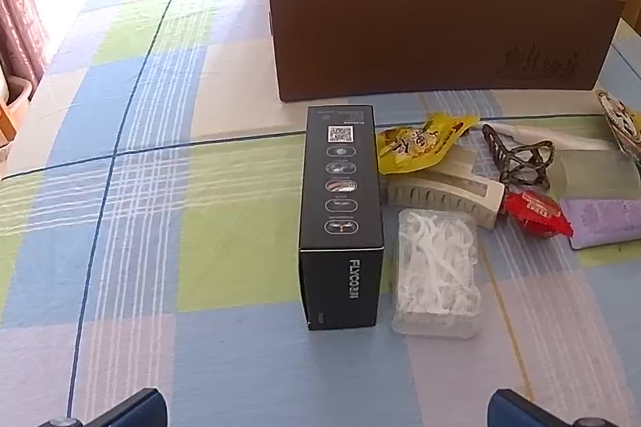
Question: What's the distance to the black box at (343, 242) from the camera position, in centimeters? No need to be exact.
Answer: 25

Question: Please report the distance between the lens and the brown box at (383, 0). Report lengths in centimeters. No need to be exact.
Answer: 36

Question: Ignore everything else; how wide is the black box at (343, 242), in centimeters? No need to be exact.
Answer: 4

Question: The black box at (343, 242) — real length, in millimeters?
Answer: 143

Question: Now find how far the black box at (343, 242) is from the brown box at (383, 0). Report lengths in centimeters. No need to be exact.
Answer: 24

